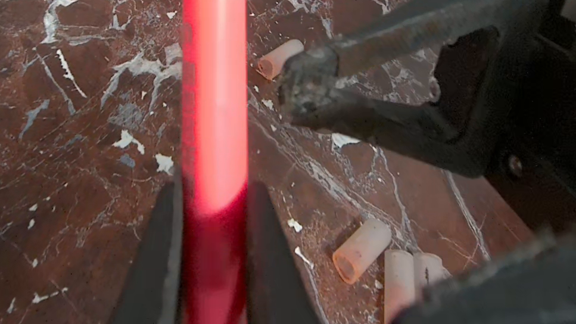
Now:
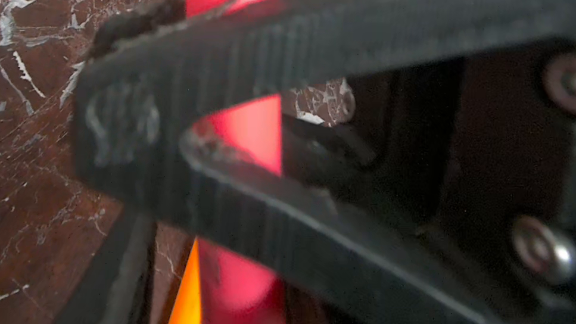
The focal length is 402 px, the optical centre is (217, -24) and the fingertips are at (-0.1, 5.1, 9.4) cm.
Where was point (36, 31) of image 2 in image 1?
[79, 30]
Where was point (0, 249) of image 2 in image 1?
[40, 249]
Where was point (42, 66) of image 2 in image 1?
[84, 66]
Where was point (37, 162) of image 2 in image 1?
[78, 163]
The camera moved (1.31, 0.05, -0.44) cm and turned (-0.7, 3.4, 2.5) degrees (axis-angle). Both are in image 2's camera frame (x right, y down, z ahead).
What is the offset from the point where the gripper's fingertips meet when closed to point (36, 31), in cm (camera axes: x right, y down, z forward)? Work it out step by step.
Match in image 1: (79, 30)
Lens distortion: small
Corrected for the turn = (79, 30) rotated by (0.7, -3.4, -2.5) degrees = (54, 33)
Shift in x = 54 − 36 = 18 px
Pixels from centre = 54 − 217 = -163 px
Depth = (focal length × move right − pixels from centre × move ahead) ÷ shift = (402 × 1.31 − (-163) × (-0.44)) ÷ 18 = (526.62 − 71.72) ÷ 18 = 454.9 ÷ 18 = 25.3 cm
Right of the camera ≈ -11.4 cm
Down from the camera ≈ 3.2 cm
From the fingertips = (right, down, depth) − fingertips = (-11.4, 3.2, 25.3) − (-0.1, 5.1, 9.4) = (-11.3, -1.9, 15.9) cm
Between the fingers? no
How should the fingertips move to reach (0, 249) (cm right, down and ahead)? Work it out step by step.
Match in image 1: (40, 249)
Lens distortion: small
Corrected for the turn = (40, 249) rotated by (0.7, -3.4, -2.5) degrees = (25, 257)
Shift in x = 25 − 0 = 25 px
Pixels from centre = 25 − 217 = -192 px
Depth = (focal length × move right − pixels from centre × move ahead) ÷ shift = (402 × 1.31 − (-192) × (-0.44)) ÷ 25 = (526.62 − 84.48) ÷ 25 = 442.14 ÷ 25 = 17.7 cm
Right of the camera ≈ -9.6 cm
Down from the camera ≈ 11.2 cm
From the fingertips = (right, down, depth) − fingertips = (-9.6, 11.2, 17.7) − (-0.1, 5.1, 9.4) = (-9.5, 6.1, 8.3) cm
Between the fingers? no
